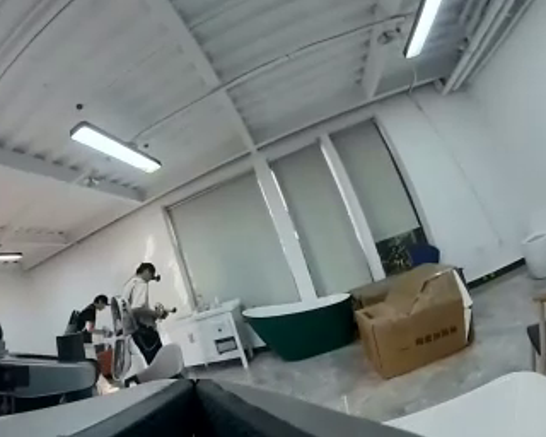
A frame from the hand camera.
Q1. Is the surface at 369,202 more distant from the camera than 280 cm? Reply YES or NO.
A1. YES

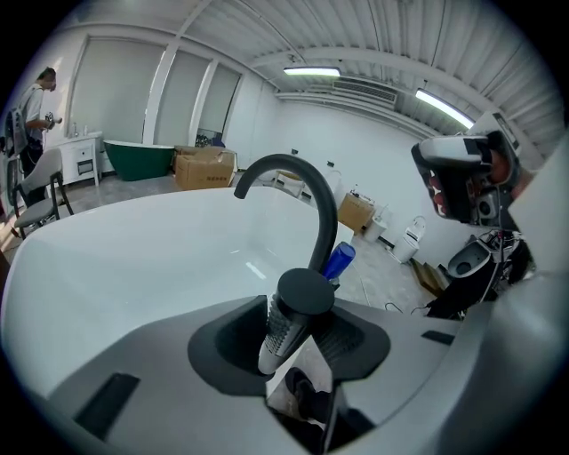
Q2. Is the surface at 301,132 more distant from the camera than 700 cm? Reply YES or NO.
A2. NO

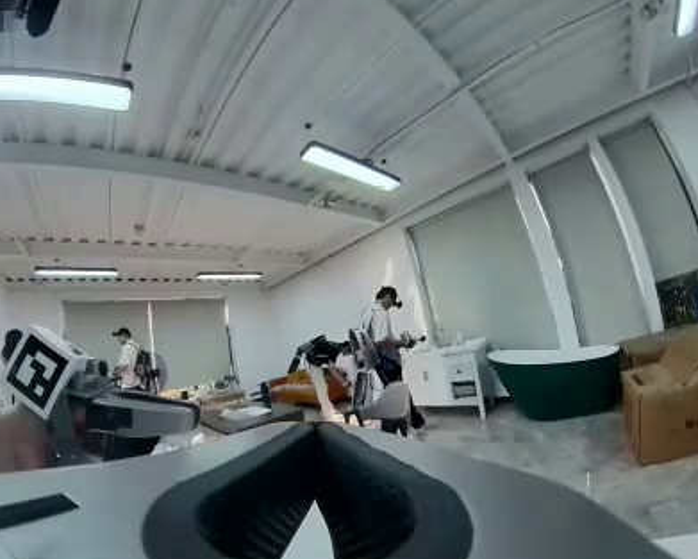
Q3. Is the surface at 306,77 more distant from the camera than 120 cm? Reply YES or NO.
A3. YES

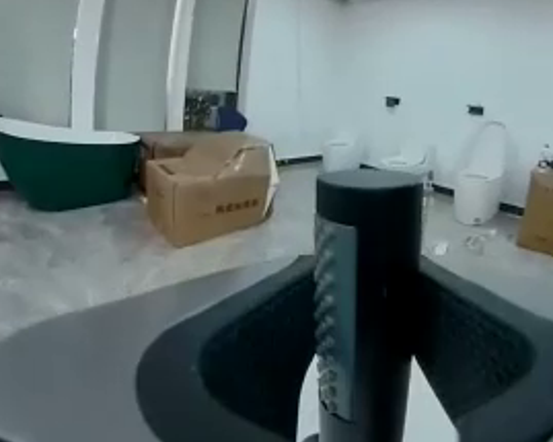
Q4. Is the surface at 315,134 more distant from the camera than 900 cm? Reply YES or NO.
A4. NO

